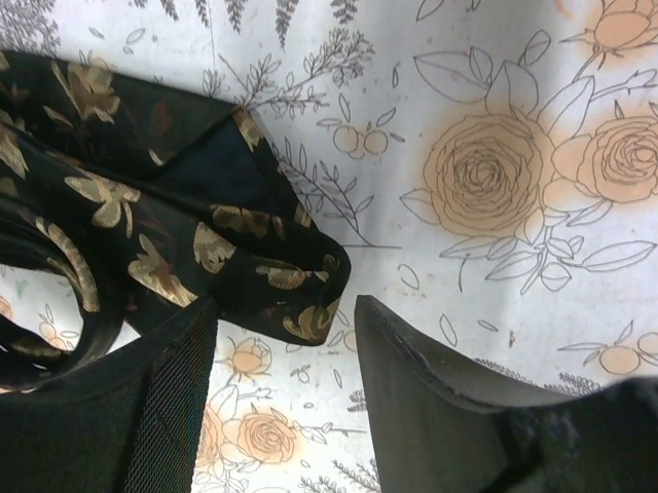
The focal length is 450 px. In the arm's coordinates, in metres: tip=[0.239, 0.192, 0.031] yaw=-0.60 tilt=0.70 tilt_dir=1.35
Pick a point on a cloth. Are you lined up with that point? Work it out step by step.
Cloth: pixel (485, 82)
Going straight down, the gripper lands at: (288, 304)
Error right in the image ≈ 0.059 m
Error up in the image ≈ 0.072 m
Image right, in the arm's axes = (cos(yaw), sin(yaw)) = (cos(-0.60), sin(-0.60)) = (0.825, -0.565)
Image up, in the arm's axes = (-sin(yaw), cos(yaw)) = (0.565, 0.825)
Move = error right × image right + error up × image up = 0.059 × (0.825, -0.565) + 0.072 × (0.565, 0.825) = (0.089, 0.026) m
Goal = tip + move = (0.239, 0.192) + (0.089, 0.026) = (0.328, 0.218) m
Length of the move = √(0.089² + 0.026²) = 0.093 m
Lined up (within 0.02 m)? 0.093 ≥ 0.02, so no
